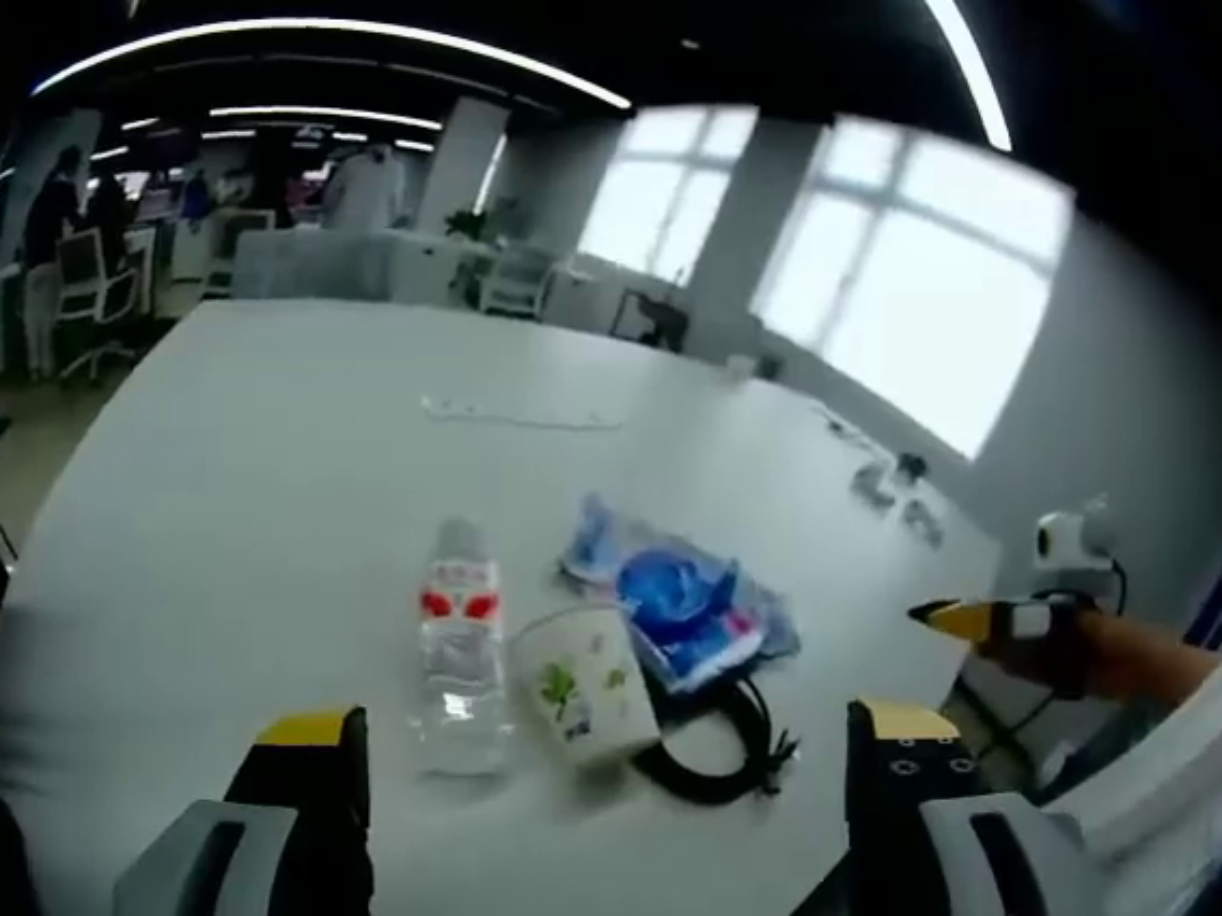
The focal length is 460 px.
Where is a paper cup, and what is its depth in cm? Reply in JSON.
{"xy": [585, 682], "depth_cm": 22.3}
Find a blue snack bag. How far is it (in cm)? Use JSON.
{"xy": [686, 604], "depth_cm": 32.3}
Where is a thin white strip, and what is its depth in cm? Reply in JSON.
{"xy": [516, 414], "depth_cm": 60.1}
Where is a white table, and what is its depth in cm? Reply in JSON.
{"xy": [246, 481], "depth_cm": 31.7}
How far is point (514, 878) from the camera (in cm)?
17.0
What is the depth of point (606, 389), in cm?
82.4
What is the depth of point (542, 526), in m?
0.416
